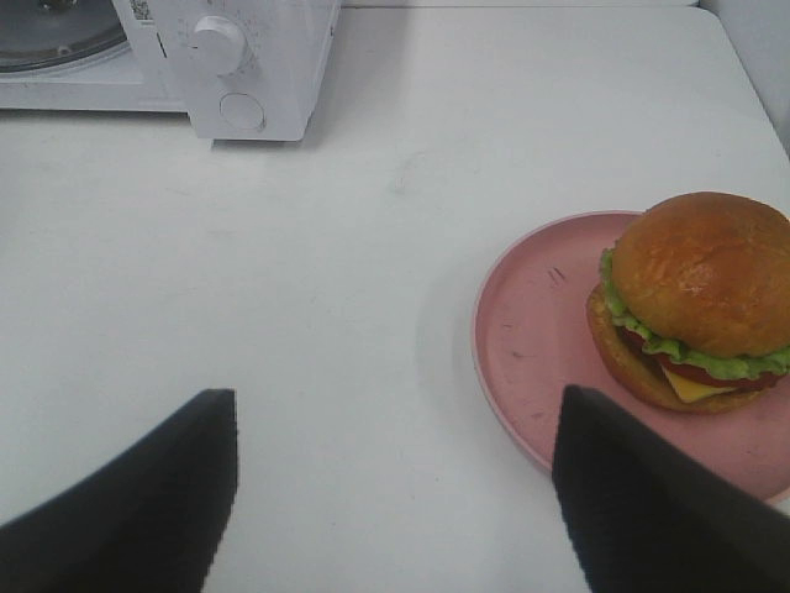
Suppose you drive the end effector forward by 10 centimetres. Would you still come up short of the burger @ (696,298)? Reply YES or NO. YES.
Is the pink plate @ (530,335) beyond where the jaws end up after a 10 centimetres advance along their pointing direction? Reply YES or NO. YES.
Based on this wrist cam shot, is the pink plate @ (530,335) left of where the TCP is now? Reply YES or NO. NO.
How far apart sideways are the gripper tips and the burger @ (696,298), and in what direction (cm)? 14.3 centimetres right.
